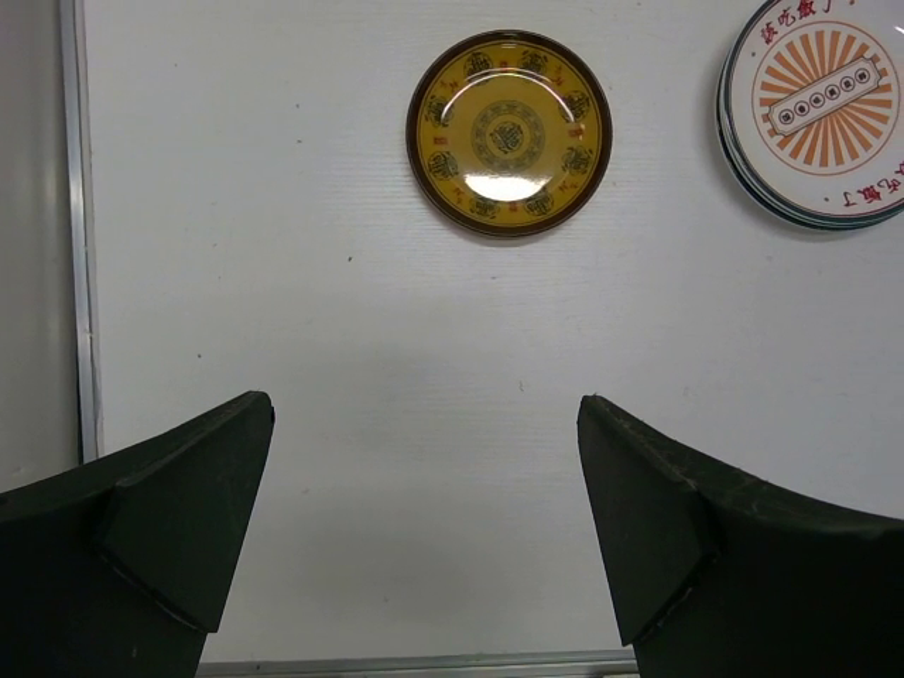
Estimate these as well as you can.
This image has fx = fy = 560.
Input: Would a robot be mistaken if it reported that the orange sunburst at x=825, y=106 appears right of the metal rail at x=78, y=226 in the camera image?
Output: No
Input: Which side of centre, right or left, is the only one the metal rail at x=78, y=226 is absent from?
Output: Right
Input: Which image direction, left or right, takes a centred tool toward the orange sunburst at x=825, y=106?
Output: Right
